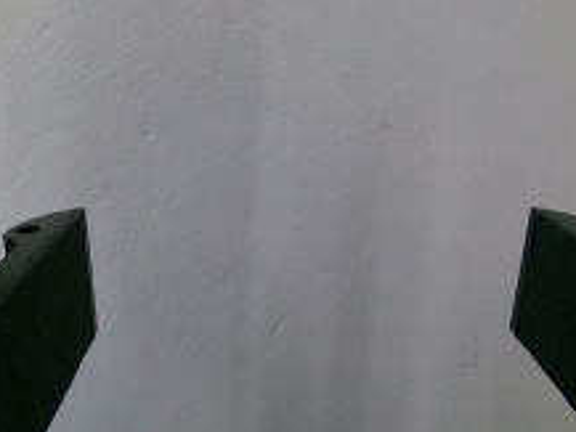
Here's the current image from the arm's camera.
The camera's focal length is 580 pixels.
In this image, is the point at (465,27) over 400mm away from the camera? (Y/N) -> N
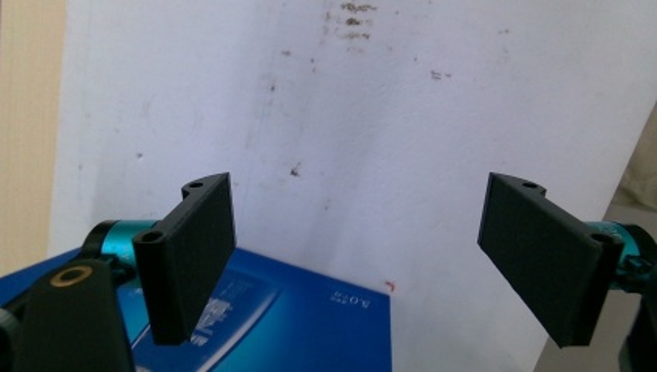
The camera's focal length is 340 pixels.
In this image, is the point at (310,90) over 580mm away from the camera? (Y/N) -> N
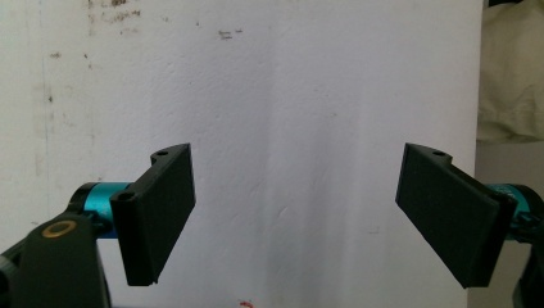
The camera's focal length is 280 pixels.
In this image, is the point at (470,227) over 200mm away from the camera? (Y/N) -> N
